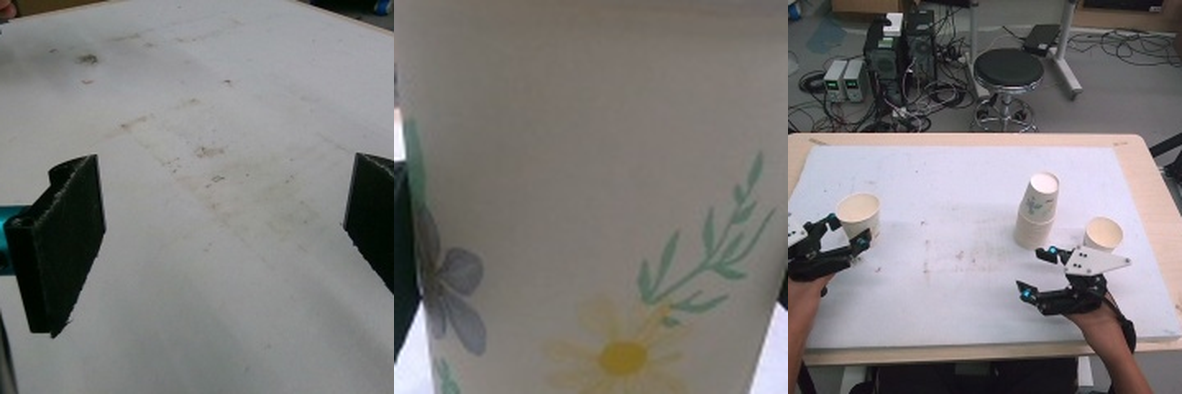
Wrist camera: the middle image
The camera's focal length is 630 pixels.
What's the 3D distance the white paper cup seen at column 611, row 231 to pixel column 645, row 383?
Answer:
2 centimetres
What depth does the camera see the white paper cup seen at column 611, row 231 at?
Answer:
7 centimetres
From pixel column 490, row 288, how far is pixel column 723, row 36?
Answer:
4 centimetres
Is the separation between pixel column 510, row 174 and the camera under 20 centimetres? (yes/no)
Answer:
Yes
